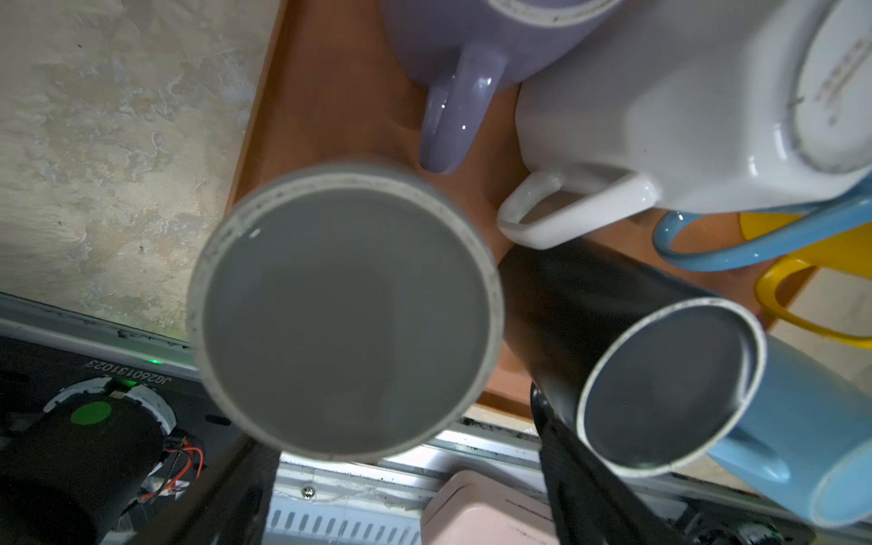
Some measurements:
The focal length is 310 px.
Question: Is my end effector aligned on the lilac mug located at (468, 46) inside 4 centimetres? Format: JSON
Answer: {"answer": false}

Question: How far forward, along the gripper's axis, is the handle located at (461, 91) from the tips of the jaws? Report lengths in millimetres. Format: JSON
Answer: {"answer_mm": 56}

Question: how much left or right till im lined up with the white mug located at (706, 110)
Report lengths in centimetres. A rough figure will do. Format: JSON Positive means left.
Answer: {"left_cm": -8}

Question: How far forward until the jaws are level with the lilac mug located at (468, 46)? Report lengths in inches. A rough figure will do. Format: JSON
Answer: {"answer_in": 2}

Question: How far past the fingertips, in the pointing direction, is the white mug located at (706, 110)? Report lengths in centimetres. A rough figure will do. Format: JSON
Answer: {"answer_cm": 3}

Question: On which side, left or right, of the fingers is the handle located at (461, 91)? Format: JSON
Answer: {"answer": "right"}

